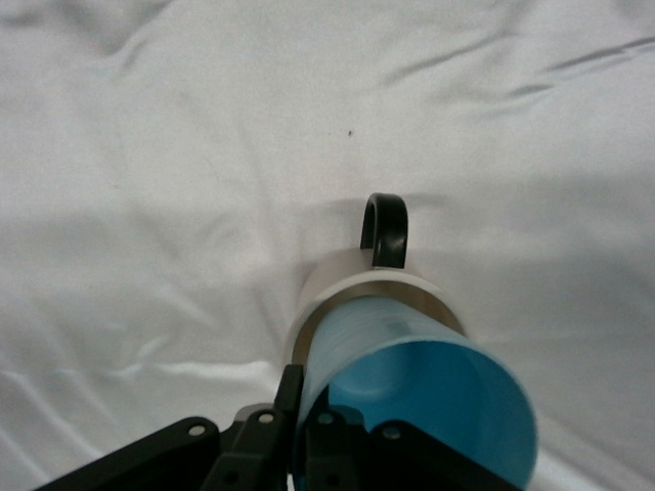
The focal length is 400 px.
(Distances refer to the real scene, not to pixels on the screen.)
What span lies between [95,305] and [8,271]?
0.060m

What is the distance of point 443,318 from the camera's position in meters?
0.226

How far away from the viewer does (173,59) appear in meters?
0.238

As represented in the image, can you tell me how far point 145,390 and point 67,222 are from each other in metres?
0.127

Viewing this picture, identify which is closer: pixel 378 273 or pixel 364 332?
pixel 364 332

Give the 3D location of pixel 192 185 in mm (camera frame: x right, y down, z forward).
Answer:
(-88, -41, 253)

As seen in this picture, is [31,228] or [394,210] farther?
[31,228]

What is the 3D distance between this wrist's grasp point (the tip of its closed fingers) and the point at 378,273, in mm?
67

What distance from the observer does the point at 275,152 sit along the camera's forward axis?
0.250 metres

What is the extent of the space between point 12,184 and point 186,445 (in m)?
0.240

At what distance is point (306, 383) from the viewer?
141 mm

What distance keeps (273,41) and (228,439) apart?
0.714 feet

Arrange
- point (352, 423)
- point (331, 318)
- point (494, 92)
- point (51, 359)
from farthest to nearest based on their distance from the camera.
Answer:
point (51, 359)
point (494, 92)
point (331, 318)
point (352, 423)

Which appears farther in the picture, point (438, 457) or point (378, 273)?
point (378, 273)

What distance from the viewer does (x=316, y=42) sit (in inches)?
9.34

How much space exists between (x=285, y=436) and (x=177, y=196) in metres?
0.187

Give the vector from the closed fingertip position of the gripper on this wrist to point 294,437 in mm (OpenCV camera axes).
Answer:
(-1, -3, -39)

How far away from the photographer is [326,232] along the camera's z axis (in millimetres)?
260

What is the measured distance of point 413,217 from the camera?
0.259 m

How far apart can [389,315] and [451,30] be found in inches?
7.33

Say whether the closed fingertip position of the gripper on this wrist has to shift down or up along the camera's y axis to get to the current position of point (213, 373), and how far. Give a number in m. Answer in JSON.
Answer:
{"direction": "down", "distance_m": 0.025}

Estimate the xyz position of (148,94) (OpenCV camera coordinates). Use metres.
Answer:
(-0.111, -0.095, 0.242)

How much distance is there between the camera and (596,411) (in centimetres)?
28.9

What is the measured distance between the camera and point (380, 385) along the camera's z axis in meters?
0.204

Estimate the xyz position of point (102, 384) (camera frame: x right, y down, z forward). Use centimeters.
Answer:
(-16.1, 9.5, 27.8)

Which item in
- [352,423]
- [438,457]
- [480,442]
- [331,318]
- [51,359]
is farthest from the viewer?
[51,359]

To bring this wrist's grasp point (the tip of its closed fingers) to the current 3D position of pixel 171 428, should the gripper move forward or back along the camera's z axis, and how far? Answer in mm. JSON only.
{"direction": "back", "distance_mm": 53}
